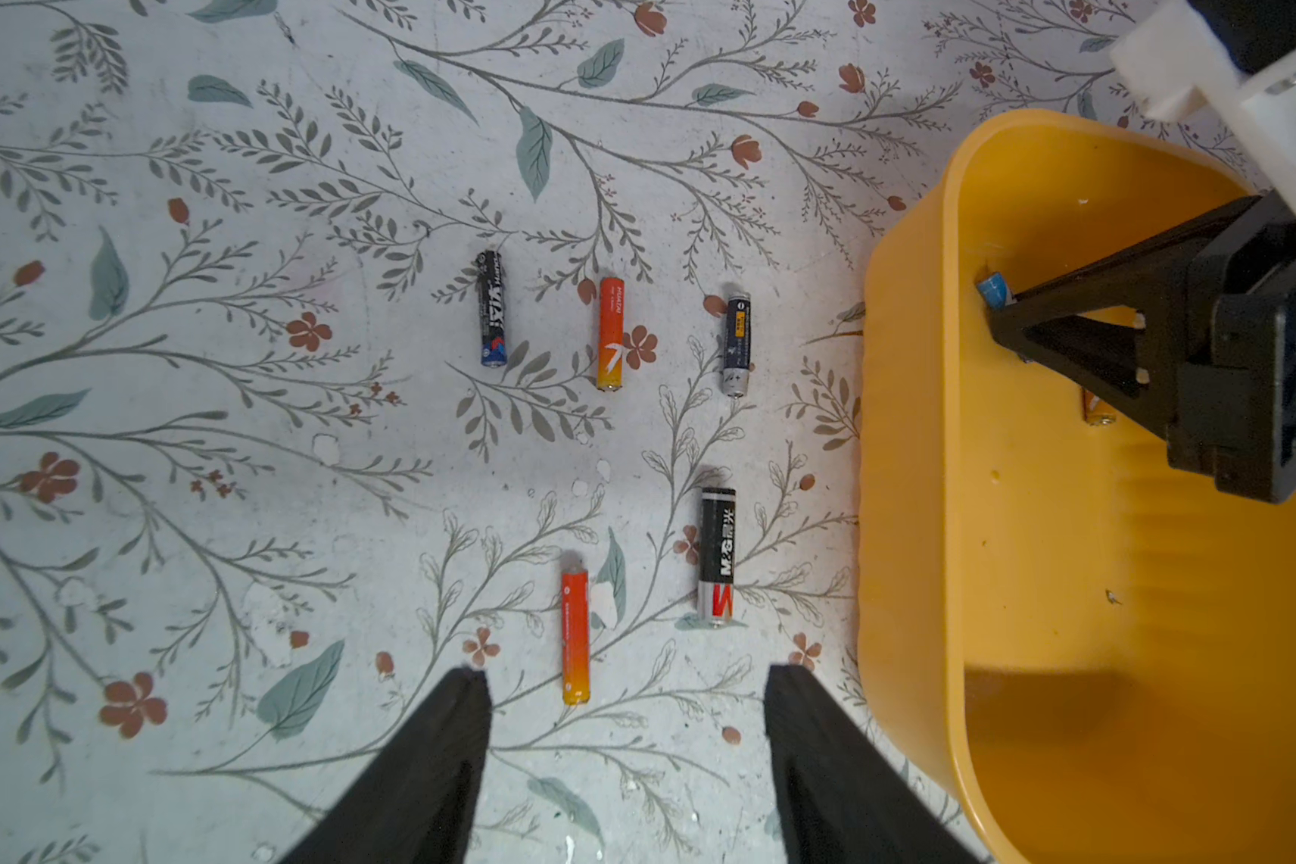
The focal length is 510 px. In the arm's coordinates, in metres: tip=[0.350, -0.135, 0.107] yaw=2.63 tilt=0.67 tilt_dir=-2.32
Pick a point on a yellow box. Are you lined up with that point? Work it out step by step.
Yellow box: pixel (865, 505)
Going straight down, the gripper lands at: (593, 599)
Offset right in the image ~ 0.113 m
Offset up in the image ~ 0.031 m
Image right, in the arm's axes = (cos(yaw), sin(yaw)) = (cos(2.63), sin(2.63)) = (-0.872, 0.490)
Image up, in the arm's axes = (-sin(yaw), cos(yaw)) = (-0.490, -0.872)
Move = offset right * image right + offset up * image up = 0.113 * (-0.872, 0.490) + 0.031 * (-0.490, -0.872) = (-0.114, 0.028) m
Goal = tip + move = (0.350, -0.135) + (-0.114, 0.028) = (0.236, -0.107) m
Length of the move = sqrt((-0.114)**2 + 0.028**2) = 0.117 m
Lined up (within 0.02 m)? 0.117 >= 0.02, so no
